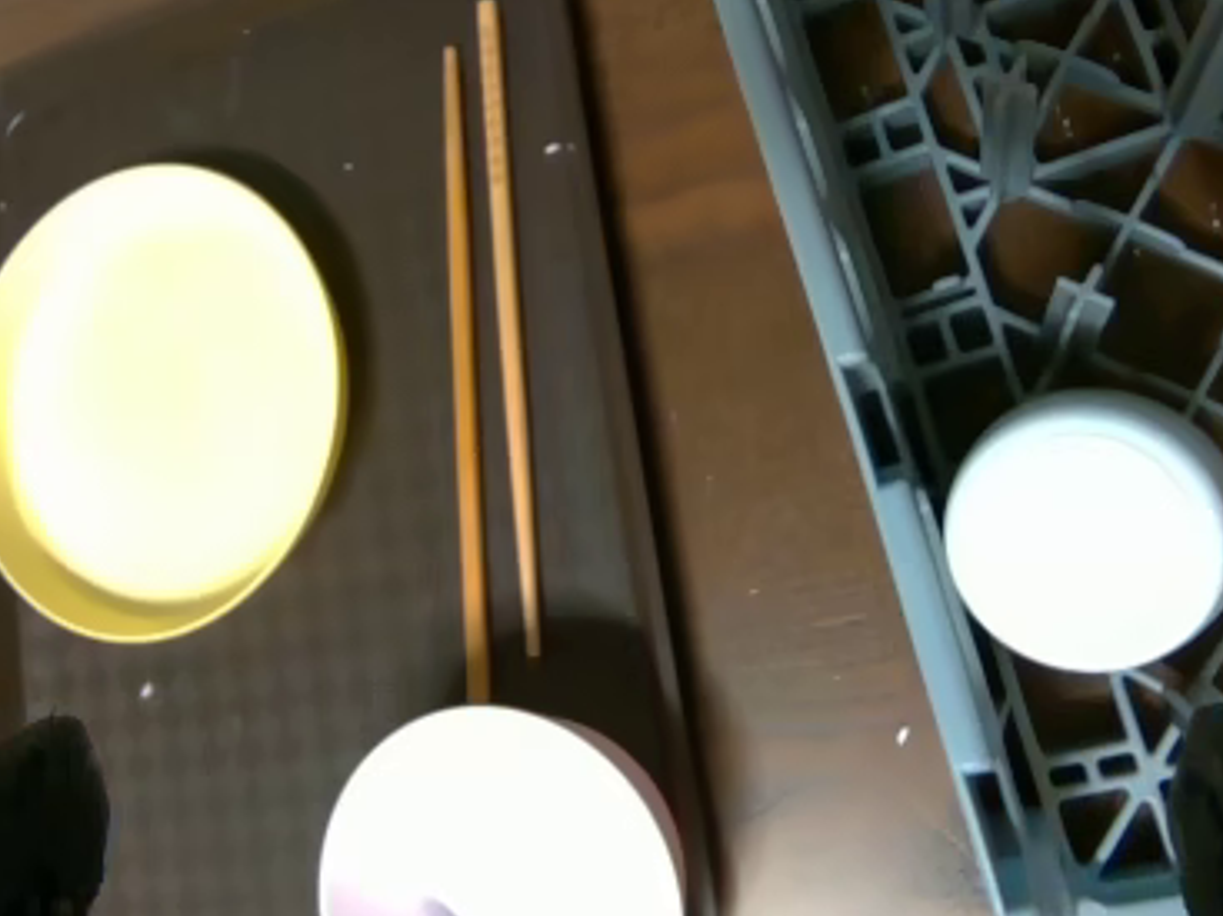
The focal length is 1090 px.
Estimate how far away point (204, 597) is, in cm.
41.5
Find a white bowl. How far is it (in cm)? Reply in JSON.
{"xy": [504, 867], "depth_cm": 36.3}
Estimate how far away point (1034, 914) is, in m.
0.227
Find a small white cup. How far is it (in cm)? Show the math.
Position in the image: (1098, 514)
Edge pixels: (991, 634), (1194, 431)
Span in the image = √((1194 − 991)² + (634 − 431)²) = 287 px
True span ≈ 6.0 cm
Distance from the camera = focal length × true span ÷ span in the image = 1090 × 6.0 ÷ 287 = 22.8 cm
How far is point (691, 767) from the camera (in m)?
0.350
